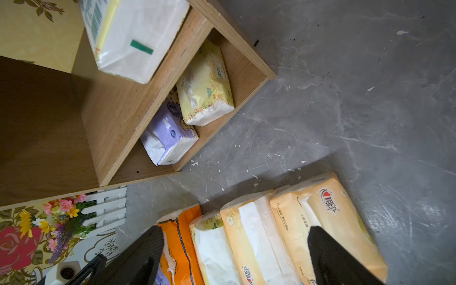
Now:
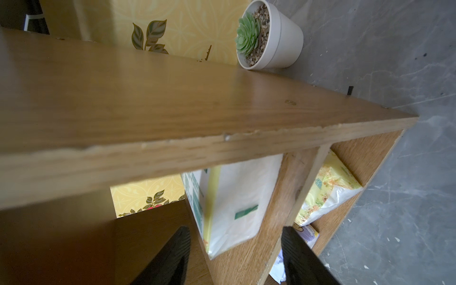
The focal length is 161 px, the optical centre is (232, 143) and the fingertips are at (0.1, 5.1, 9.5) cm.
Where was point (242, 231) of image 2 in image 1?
[134, 66]
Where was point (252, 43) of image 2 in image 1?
out of view
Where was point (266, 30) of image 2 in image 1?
out of view
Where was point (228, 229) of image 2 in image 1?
[122, 50]
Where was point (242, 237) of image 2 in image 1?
[134, 73]
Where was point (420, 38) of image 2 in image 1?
[297, 27]
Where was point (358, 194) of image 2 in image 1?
[230, 113]
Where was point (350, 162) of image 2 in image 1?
[234, 83]
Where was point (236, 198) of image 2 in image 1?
[136, 22]
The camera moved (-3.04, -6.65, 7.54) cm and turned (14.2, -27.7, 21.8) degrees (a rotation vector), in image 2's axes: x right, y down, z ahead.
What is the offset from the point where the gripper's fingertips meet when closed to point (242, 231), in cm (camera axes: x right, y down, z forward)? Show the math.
In image 1: (134, 66)
Lens distortion: small, but non-square pixels can throw off triangulation
Estimated depth ≈ 12.6 cm
Right of the camera ≈ 0.8 cm
Down from the camera ≈ 6.5 cm
From the fingertips = (right, down, depth) − fingertips = (0.8, 6.5, 12.6) − (0.1, 5.1, 9.5) = (0.7, 1.4, 3.1) cm
Between the fingers? no
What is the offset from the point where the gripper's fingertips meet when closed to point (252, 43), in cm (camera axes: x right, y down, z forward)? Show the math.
In image 1: out of view, so can't triangulate
Estimated depth ≈ 25.6 cm
Right of the camera ≈ 3.2 cm
Down from the camera ≈ -14.8 cm
From the fingertips = (right, down, depth) − fingertips = (3.2, -14.8, 25.6) − (0.1, 5.1, 9.5) = (3.1, -19.9, 16.1) cm
Between the fingers? no
